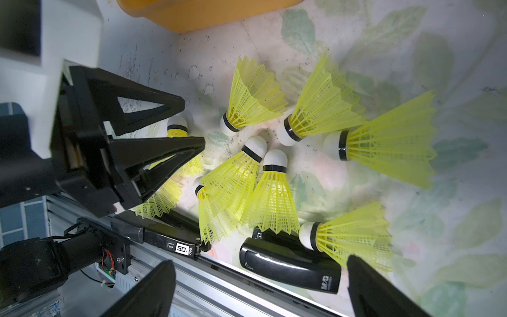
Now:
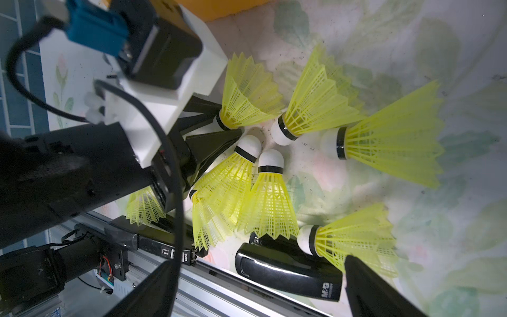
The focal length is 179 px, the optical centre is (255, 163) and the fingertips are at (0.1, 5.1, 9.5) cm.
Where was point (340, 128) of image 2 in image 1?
[342, 131]
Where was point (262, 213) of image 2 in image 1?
[265, 209]
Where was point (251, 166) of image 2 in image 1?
[256, 165]
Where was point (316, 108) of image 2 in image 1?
[321, 112]
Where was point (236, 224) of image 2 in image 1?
[240, 220]
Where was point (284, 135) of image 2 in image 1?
[289, 136]
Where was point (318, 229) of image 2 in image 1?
[319, 225]
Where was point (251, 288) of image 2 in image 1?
[252, 282]
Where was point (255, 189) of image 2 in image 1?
[259, 187]
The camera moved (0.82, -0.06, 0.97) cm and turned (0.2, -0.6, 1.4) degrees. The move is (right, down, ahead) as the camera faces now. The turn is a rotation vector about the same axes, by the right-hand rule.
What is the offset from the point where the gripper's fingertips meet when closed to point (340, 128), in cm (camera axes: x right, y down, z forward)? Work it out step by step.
Same point in image 1: (342, 131)
Lens distortion: small
Without the rotation = (342, 131) rotated by (-0.2, 0.6, -1.4) degrees = (343, 129)
Disparity in x = 343 − 340 = 3 px, too small to triangulate
Depth by eye ≈ 15.7 cm
Right of the camera ≈ 7.4 cm
Down from the camera ≈ -2.9 cm
Offset = (right, down, depth) − fingertips = (7.4, -2.9, 15.7) − (0.1, 5.1, 9.5) = (7.3, -8.0, 6.2) cm
Between the fingers? no
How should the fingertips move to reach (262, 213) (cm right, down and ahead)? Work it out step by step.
Same point in image 1: (265, 209)
Lens distortion: small
Without the rotation = (265, 209) rotated by (-0.2, 0.6, -1.4) degrees = (268, 209)
Disparity in x = 268 − 262 = 6 px, too small to triangulate
Depth by eye ≈ 17.6 cm
Right of the camera ≈ 0.7 cm
Down from the camera ≈ 4.5 cm
Offset = (right, down, depth) − fingertips = (0.7, 4.5, 17.6) − (0.1, 5.1, 9.5) = (0.6, -0.6, 8.1) cm
Between the fingers? no
